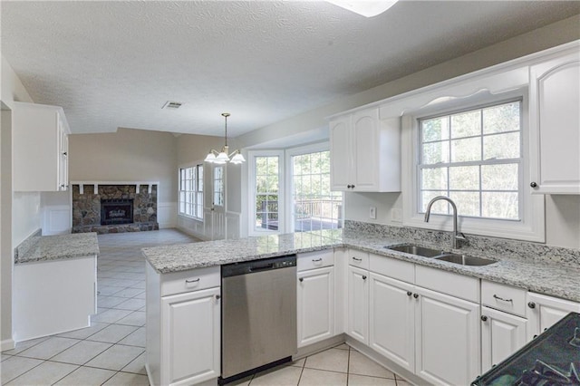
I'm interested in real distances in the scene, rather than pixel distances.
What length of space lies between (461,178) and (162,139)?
30.8 feet

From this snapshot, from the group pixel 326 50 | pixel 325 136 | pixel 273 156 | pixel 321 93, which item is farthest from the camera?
pixel 273 156

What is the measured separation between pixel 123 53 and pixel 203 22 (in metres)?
0.83

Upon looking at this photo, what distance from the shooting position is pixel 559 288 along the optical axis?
1443mm

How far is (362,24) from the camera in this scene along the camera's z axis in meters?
1.92

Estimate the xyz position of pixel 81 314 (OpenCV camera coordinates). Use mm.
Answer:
(-2057, 1201, 3045)

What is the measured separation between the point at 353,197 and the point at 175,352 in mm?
2280

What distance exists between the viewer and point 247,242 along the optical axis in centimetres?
266

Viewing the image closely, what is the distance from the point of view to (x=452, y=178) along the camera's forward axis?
2.59 metres

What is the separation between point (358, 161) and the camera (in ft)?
9.53

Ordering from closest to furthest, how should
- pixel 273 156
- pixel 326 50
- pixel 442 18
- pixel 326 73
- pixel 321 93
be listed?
1. pixel 442 18
2. pixel 326 50
3. pixel 326 73
4. pixel 321 93
5. pixel 273 156

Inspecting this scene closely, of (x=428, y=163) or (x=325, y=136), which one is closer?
(x=428, y=163)

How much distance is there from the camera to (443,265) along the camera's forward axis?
6.27ft

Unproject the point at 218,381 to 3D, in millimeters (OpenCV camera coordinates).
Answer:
(-482, 1281, 2096)

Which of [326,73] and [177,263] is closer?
[177,263]

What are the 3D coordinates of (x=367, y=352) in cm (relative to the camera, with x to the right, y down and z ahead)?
(63, 131, 253)

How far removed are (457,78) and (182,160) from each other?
877 cm

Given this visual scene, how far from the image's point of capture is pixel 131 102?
11.7ft

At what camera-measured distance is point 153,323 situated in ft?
6.73

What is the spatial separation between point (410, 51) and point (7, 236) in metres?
3.58

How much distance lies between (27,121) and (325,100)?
286cm

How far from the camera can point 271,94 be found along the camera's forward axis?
3318mm

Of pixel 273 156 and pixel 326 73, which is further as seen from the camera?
pixel 273 156
